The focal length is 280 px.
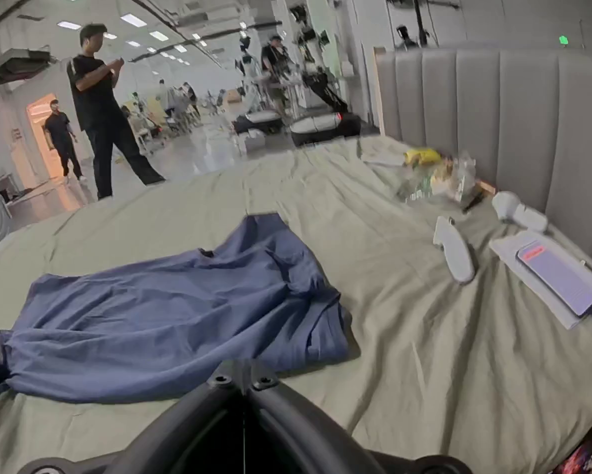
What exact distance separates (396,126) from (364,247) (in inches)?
28.72

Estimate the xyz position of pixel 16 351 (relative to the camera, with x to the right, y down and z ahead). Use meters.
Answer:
(-0.487, 0.210, 0.303)

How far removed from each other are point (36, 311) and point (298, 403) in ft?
2.06

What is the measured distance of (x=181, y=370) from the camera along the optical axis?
0.29 meters

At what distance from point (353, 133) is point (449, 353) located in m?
2.69

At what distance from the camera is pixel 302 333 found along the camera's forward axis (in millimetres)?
327

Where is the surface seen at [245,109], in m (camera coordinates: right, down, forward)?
(-0.696, -1.893, 3.884)

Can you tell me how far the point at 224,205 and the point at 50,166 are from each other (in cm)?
768.3

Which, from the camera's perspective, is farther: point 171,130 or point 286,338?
point 171,130

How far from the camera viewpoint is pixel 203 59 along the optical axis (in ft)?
19.42

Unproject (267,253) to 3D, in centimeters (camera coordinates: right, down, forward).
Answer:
(-4.6, 2.7, 45.6)

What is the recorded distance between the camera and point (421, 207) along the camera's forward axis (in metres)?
0.57

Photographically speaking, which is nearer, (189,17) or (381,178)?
(381,178)

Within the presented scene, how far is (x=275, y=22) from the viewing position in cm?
586.1

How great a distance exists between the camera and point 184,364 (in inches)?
12.05

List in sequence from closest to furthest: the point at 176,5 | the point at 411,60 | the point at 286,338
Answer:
the point at 286,338, the point at 411,60, the point at 176,5

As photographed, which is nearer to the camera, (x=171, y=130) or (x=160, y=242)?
(x=160, y=242)

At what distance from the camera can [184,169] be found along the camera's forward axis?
10.731 ft

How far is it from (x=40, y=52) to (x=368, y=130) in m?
7.68

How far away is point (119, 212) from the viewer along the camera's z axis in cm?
83.4

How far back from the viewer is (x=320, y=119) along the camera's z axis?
8.700 ft

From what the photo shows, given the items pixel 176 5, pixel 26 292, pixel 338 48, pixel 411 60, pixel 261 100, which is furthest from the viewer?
pixel 176 5

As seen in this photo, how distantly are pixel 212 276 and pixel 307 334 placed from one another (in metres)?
0.21
